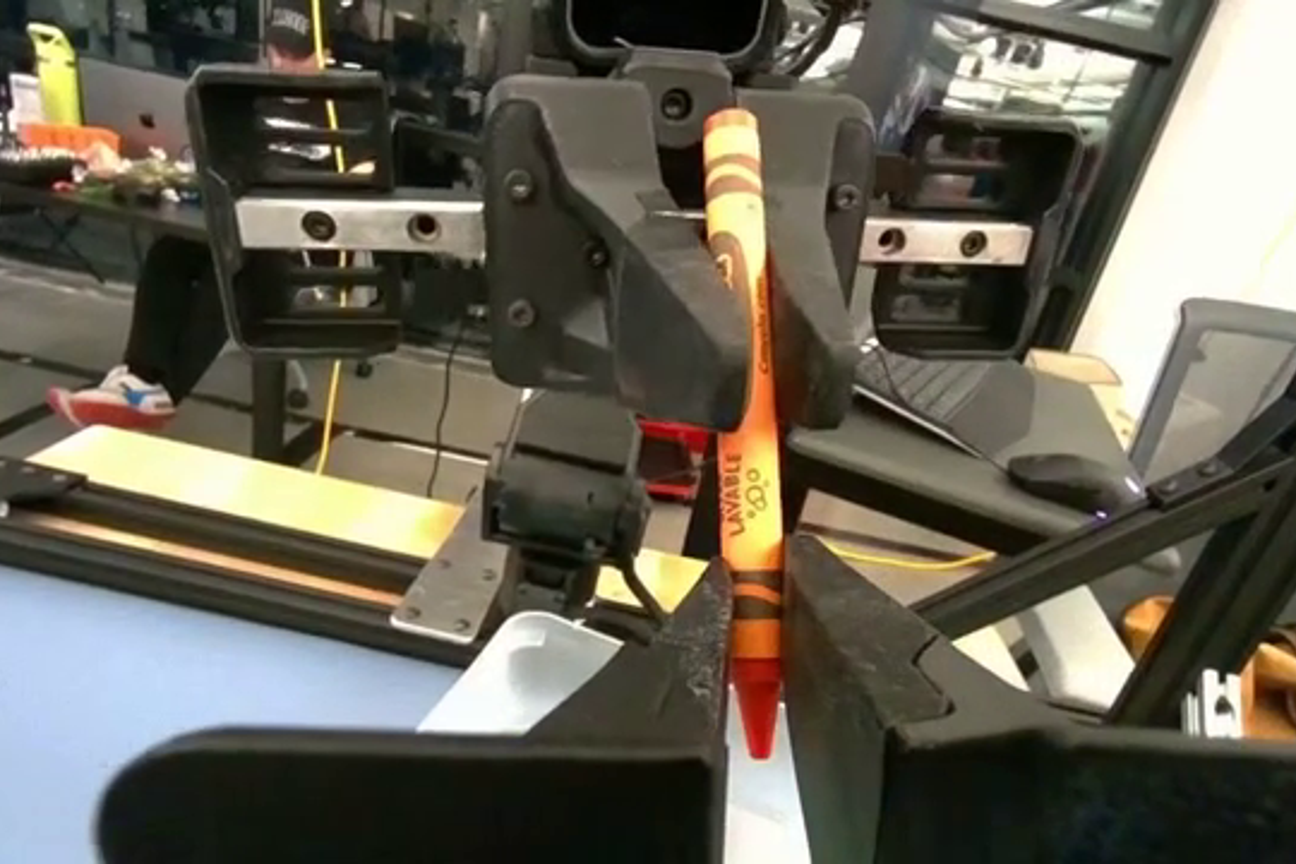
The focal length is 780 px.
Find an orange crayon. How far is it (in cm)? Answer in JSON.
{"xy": [733, 154], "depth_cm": 11.8}
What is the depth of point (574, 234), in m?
0.145
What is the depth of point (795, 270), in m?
0.110
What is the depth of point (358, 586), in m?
0.489
